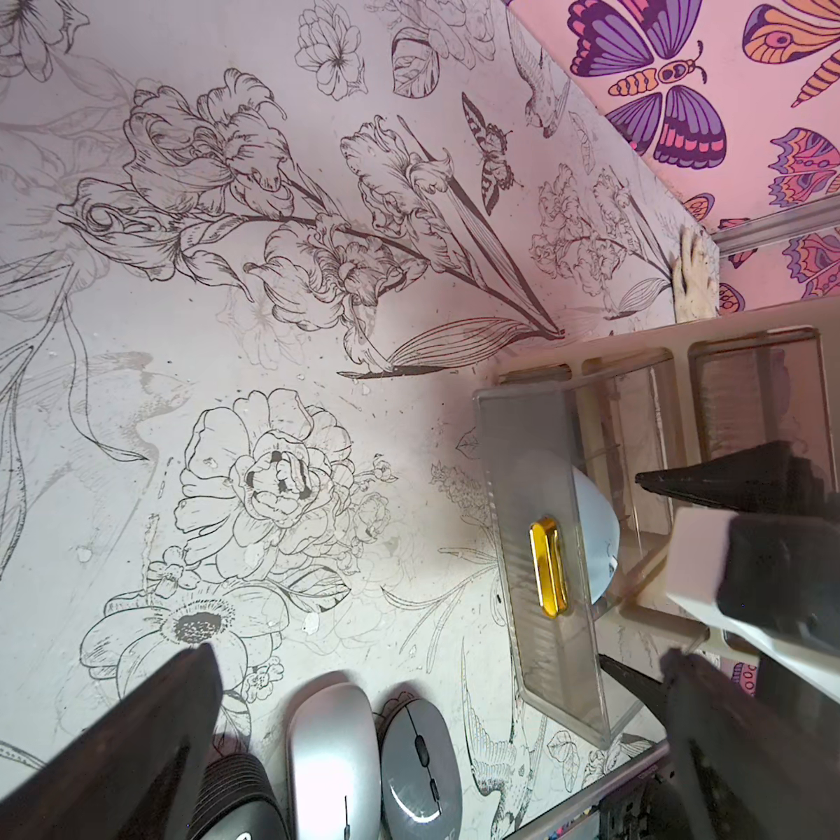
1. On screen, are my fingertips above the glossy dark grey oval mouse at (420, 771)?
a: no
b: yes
b
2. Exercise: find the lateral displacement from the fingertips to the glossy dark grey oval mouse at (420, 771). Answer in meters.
left by 0.015 meters
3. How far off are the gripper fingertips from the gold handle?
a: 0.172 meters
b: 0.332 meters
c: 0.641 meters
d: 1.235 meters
a
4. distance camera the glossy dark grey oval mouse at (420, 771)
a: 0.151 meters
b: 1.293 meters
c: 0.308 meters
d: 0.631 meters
c
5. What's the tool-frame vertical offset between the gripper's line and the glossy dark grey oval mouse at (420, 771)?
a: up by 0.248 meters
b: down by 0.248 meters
b
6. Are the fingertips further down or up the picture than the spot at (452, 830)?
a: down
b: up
b
